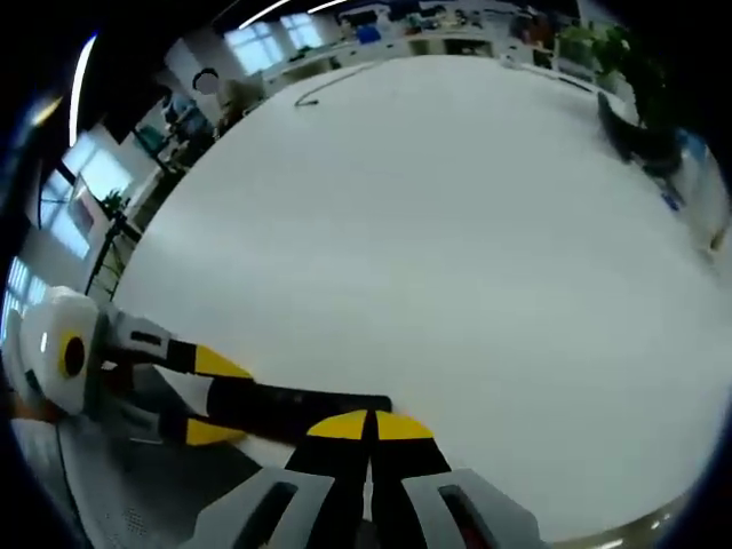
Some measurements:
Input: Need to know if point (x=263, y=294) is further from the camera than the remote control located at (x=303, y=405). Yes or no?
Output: Yes
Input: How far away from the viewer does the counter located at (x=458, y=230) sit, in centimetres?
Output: 17.8
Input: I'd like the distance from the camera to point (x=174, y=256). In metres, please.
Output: 0.314
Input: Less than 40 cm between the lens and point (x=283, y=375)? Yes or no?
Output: Yes
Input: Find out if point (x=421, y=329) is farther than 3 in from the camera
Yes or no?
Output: Yes
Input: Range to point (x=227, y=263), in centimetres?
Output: 24.6
